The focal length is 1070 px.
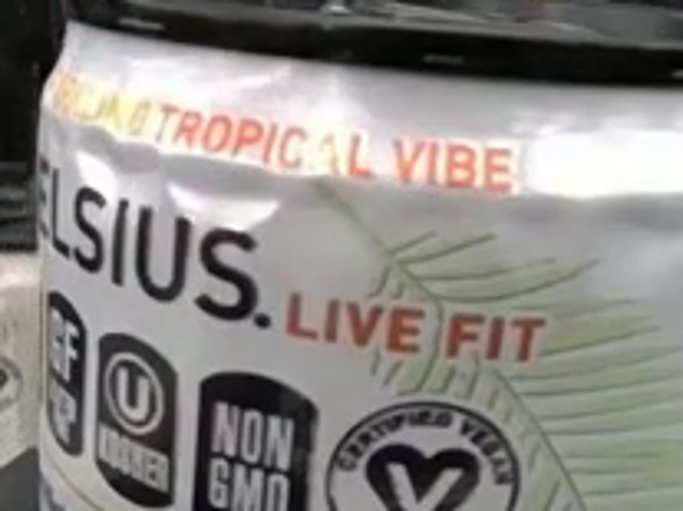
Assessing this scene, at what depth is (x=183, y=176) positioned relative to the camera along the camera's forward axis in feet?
0.201

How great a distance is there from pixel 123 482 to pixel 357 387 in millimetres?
18

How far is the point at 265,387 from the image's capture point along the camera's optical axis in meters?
0.062

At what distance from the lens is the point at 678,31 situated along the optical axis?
0.071 meters

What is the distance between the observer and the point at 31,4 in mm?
2187

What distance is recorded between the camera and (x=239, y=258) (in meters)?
0.061

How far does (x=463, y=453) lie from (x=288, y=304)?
1.4cm

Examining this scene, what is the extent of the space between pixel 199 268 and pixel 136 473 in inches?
0.59

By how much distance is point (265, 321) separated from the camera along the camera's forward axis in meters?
0.061

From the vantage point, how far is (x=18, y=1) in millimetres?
2194

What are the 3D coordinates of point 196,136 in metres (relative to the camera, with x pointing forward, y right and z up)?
(0.061, -0.008, 0.007)

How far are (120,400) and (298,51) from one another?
0.081 feet

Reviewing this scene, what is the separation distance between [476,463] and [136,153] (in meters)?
0.027

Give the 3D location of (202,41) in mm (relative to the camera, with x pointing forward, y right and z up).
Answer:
(62, -8, 12)

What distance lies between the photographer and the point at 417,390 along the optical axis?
0.203ft

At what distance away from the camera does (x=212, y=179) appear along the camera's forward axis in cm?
6.1

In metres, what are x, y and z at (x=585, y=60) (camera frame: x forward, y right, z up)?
(0.061, 0.013, 0.011)

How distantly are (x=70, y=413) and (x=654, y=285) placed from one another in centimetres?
3.8
